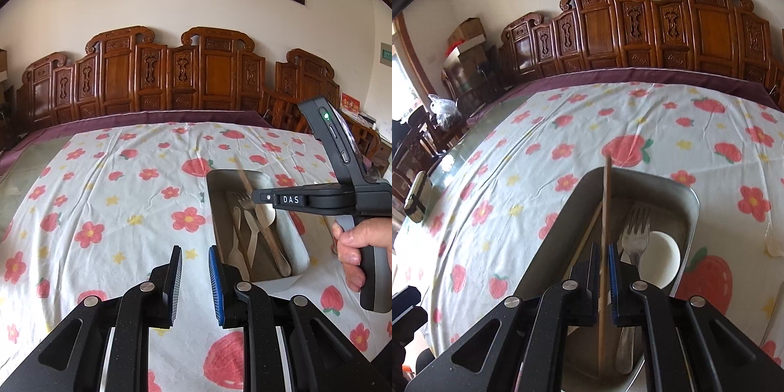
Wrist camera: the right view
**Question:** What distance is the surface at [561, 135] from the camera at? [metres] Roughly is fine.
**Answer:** The surface at [561, 135] is at a depth of 0.37m.

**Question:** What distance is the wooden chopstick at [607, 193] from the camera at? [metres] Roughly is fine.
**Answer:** The wooden chopstick at [607, 193] is at a depth of 0.15m.

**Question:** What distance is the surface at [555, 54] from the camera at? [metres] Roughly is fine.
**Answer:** The surface at [555, 54] is at a depth of 1.07m.

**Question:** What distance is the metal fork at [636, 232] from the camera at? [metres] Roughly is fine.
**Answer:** The metal fork at [636, 232] is at a depth of 0.17m.

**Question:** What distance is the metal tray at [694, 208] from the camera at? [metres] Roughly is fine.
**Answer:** The metal tray at [694, 208] is at a depth of 0.15m.

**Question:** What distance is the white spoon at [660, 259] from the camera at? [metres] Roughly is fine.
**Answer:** The white spoon at [660, 259] is at a depth of 0.15m.

